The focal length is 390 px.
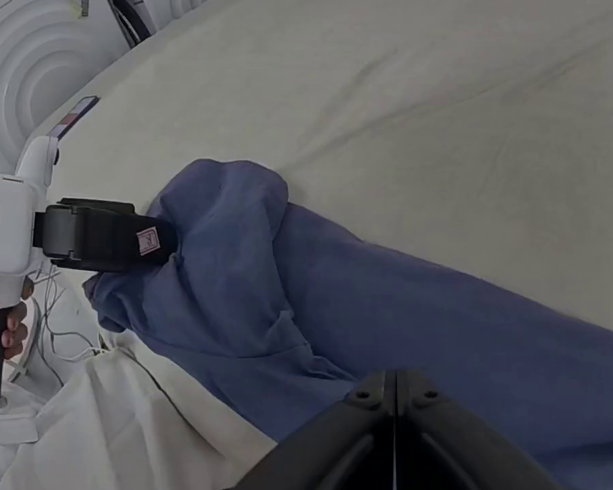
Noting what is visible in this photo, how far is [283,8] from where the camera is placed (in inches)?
27.37

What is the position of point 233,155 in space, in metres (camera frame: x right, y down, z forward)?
(-0.079, -0.092, 0.395)

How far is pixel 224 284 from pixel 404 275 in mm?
121

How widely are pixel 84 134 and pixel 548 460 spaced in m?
0.763

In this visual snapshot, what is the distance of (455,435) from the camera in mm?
71

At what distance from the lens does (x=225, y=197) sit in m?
0.311

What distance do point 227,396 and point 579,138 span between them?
0.338m

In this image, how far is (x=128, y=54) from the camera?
884 millimetres

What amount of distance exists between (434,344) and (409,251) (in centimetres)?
7.3

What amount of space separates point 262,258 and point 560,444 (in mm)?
214

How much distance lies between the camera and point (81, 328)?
1054mm

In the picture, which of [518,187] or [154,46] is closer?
[518,187]

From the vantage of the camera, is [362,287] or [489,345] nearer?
[489,345]

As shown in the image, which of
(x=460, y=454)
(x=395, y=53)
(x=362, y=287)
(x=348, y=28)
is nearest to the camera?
(x=460, y=454)

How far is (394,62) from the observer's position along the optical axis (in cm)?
41.4

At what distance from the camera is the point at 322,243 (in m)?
0.271

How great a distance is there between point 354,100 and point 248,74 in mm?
211

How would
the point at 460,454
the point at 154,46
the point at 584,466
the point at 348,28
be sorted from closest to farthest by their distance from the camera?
the point at 460,454 < the point at 584,466 < the point at 348,28 < the point at 154,46

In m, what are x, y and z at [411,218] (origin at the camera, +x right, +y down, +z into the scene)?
(0.076, -0.019, 0.270)

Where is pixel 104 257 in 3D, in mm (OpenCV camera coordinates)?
(-155, 12, 275)

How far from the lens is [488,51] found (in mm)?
380

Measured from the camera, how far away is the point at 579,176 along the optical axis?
239 millimetres

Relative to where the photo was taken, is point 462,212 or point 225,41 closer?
point 462,212
